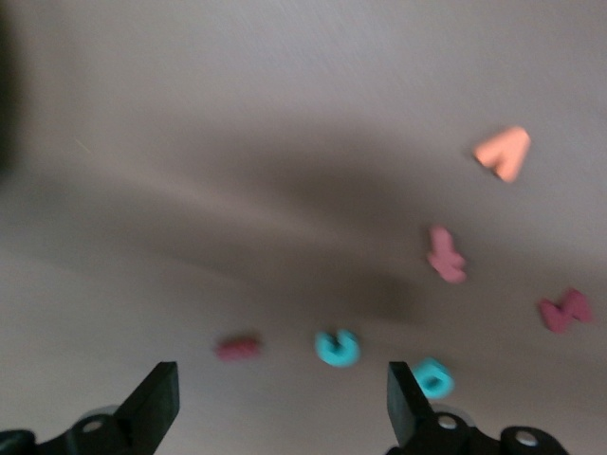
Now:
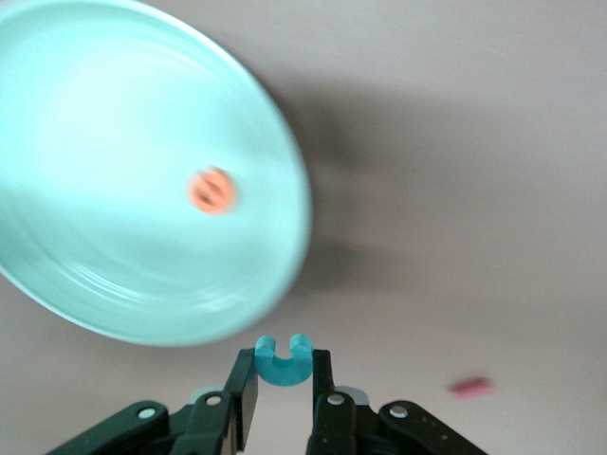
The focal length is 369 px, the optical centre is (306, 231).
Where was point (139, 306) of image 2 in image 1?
out of view
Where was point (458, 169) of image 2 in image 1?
[187, 62]
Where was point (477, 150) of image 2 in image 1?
[205, 41]
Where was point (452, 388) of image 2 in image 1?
[217, 350]
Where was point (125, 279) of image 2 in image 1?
out of view
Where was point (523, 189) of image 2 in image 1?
[262, 99]
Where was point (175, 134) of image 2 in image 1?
out of view
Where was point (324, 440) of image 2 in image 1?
on the gripper
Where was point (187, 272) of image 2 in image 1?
out of view
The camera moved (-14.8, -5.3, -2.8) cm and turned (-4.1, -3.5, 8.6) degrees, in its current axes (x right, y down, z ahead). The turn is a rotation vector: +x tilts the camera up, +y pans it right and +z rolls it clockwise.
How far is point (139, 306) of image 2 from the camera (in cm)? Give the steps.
Same point in image 1: out of view, so can't triangulate
Estimated depth ≈ 24.4 cm
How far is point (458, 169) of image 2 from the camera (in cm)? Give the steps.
Same point in image 1: (187, 62)
Lens distortion: small
Corrected for the turn = (187, 62) rotated by (4.1, 3.5, -8.6) degrees = (182, 51)
Parallax in x = 182 − 458 = -276 px
Pixels from centre = 182 − 306 = -124 px
Depth = (focal length × move right − pixels from centre × move ahead) ÷ parallax = (369 × (-14.8) − (-124) × (-2.8)) ÷ (-276) = (-5461.2 − 347.2) ÷ (-276) = -5808.4 ÷ (-276) = 21.0 cm
